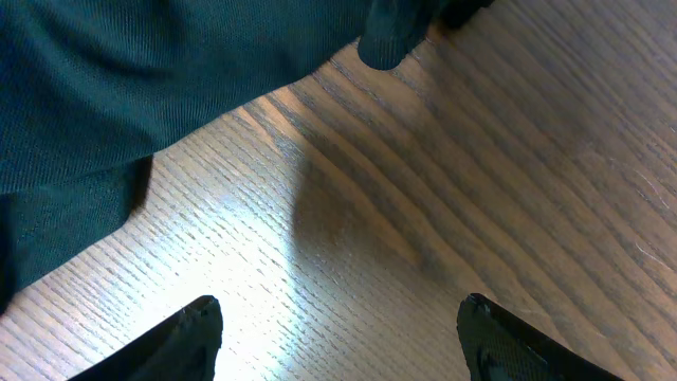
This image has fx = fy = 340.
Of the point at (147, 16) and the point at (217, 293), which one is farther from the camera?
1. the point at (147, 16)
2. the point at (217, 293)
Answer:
2.
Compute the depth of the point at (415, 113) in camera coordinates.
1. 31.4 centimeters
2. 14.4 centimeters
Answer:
2.
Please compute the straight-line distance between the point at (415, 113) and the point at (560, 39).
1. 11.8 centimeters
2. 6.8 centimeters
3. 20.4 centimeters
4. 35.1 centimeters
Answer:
2.
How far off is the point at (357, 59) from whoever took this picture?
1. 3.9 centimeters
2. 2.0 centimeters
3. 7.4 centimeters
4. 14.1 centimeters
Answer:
4.
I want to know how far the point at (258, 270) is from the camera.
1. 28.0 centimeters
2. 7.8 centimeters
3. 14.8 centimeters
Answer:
3.
